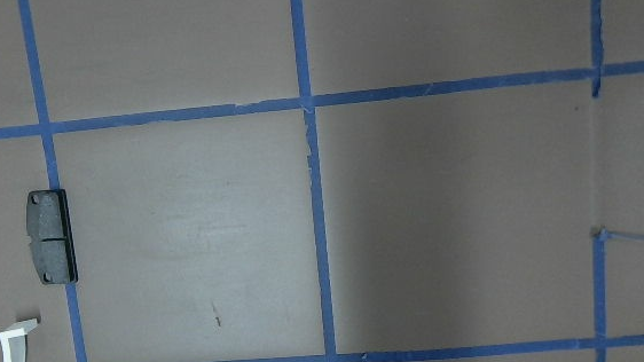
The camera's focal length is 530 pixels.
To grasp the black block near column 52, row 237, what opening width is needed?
3.9 centimetres.
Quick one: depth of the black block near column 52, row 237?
49.0 centimetres.
